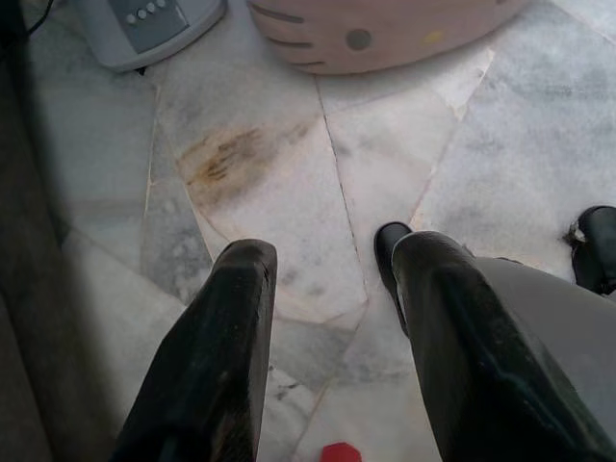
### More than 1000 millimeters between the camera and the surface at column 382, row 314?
no

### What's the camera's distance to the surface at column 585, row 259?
583 millimeters

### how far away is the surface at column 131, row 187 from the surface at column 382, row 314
475 millimeters

